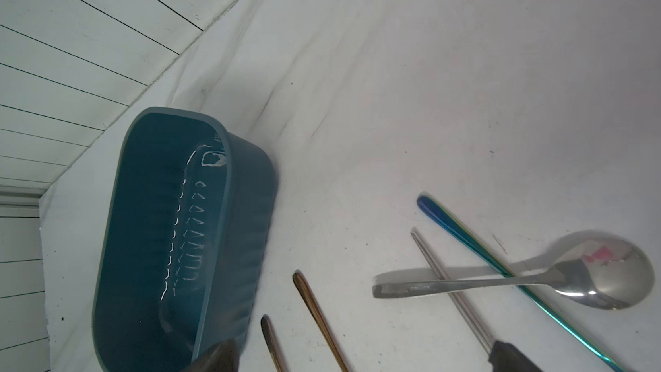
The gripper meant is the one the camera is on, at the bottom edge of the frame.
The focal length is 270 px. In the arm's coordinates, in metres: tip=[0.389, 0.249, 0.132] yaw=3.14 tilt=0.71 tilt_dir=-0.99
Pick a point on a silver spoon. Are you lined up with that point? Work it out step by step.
Silver spoon: at (602, 273)
Where the gripper would land if lowered vertically: (429, 295)
Gap right in the picture ≈ 0.101 m
Gap up in the picture ≈ 0.020 m
Picture right, in the arm's axes = (cos(yaw), sin(yaw)) = (cos(3.14), sin(3.14)) = (-1.000, 0.002)
Picture up, in the arm's axes = (-sin(yaw), cos(yaw)) = (-0.002, -1.000)
Move = gap right × picture right + gap up × picture up = 0.101 × (-1.000, 0.002) + 0.020 × (-0.002, -1.000) = (-0.101, -0.020) m
Goal = tip + move = (0.389, 0.249) + (-0.101, -0.020) = (0.288, 0.229) m
Length of the move = √((-0.101)² + (-0.020)²) = 0.103 m
Lined up (within 0.02 m)? 0.103 ≥ 0.02, so no
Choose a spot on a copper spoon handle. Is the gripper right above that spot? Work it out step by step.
Copper spoon handle: at (300, 281)
Where the gripper would land if lowered vertically: (429, 295)
Gap right in the picture ≈ -0.115 m
Gap up in the picture ≈ 0.001 m
Picture right, in the arm's axes = (cos(yaw), sin(yaw)) = (cos(3.14), sin(3.14)) = (-1.000, 0.002)
Picture up, in the arm's axes = (-sin(yaw), cos(yaw)) = (-0.002, -1.000)
Move = gap right × picture right + gap up × picture up = -0.115 × (-1.000, 0.002) + 0.001 × (-0.002, -1.000) = (0.115, -0.001) m
Goal = tip + move = (0.389, 0.249) + (0.115, -0.001) = (0.504, 0.248) m
Length of the move = √(0.115² + (-0.001)²) = 0.115 m
Lined up (within 0.02 m)? 0.115 ≥ 0.02, so no
